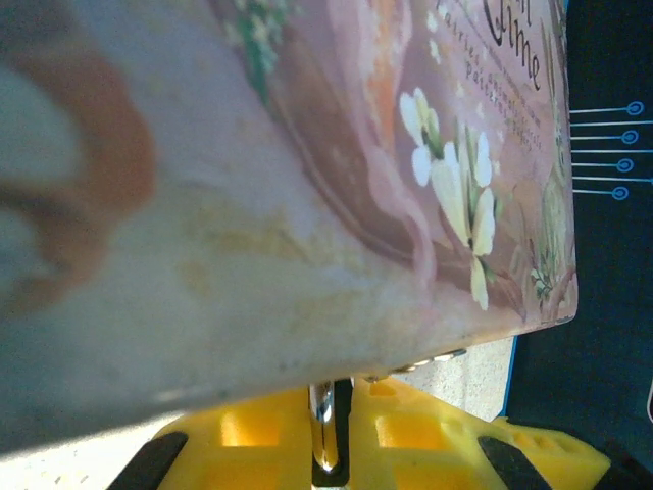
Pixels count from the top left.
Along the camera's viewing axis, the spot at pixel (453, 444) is 60 millimetres out.
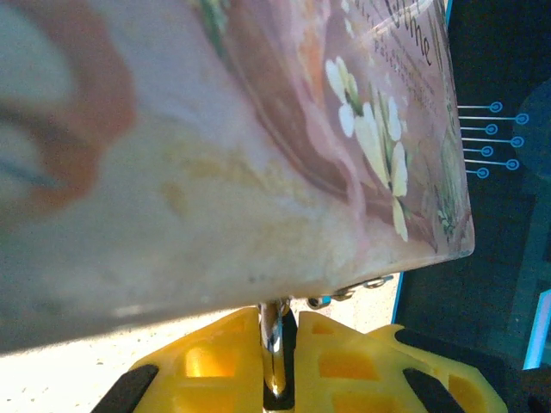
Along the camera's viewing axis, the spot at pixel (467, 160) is 579 millimetres out.
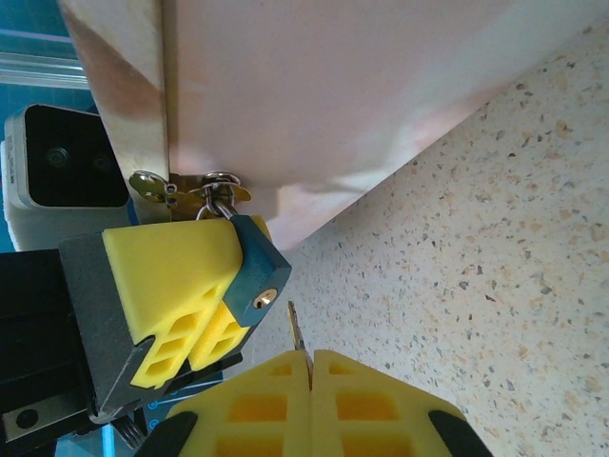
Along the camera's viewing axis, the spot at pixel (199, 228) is 108 millimetres out.
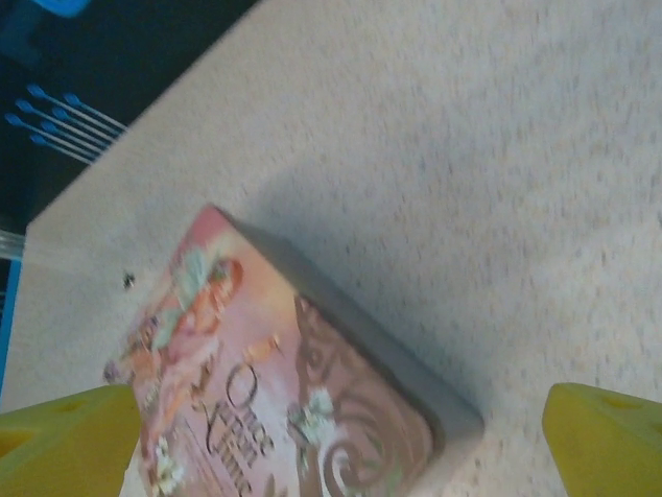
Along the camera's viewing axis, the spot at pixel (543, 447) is 220 millimetres out.
